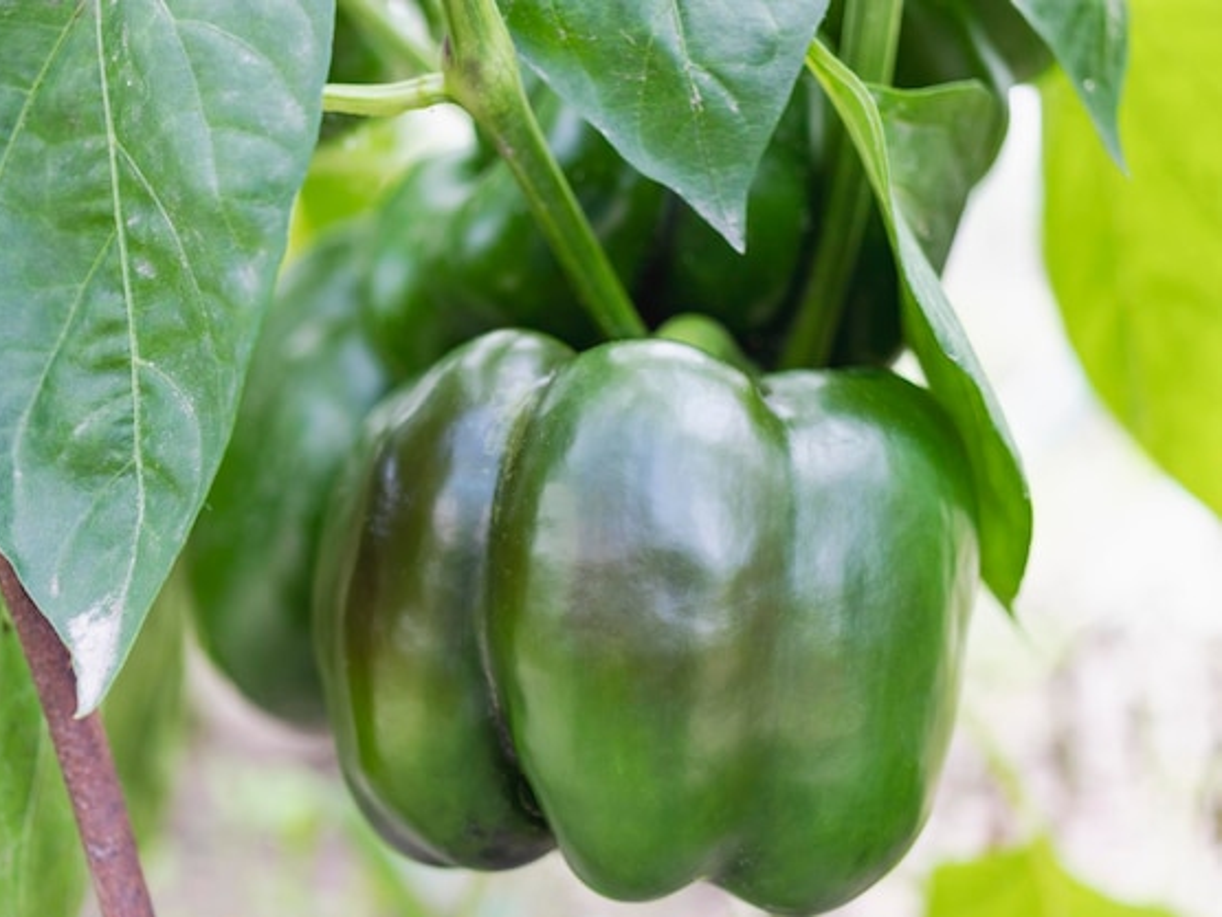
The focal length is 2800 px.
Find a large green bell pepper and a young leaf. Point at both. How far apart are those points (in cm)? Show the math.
Large green bell pepper: at (647, 616), depth ≈ 35.8 cm
Young leaf: at (935, 311), depth ≈ 34.6 cm
Gap in the image plane ≈ 5.2 cm
Depth gap = 35.8 − 34.6 = 1.2 cm
Total distance = √(gap in the image plane² + depth gap²) = √(5.2² + 1.2²) = 5.3 cm
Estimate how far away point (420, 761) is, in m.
0.392
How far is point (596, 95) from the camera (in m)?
0.330
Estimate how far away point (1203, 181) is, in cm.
45.6
